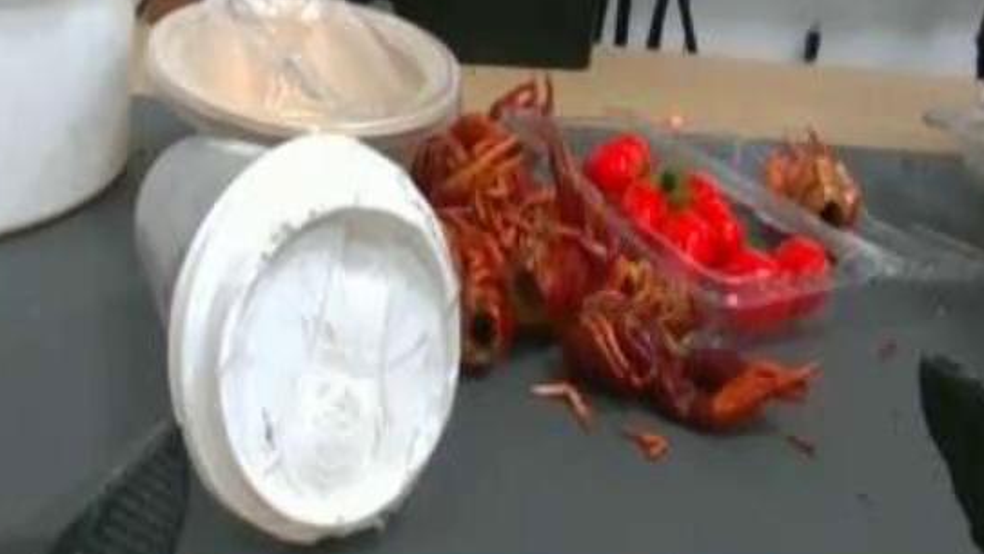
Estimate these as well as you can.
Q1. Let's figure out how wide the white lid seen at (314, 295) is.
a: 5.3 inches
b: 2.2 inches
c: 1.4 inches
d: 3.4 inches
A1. d: 3.4 inches

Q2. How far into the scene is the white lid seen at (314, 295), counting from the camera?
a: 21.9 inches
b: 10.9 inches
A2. b: 10.9 inches

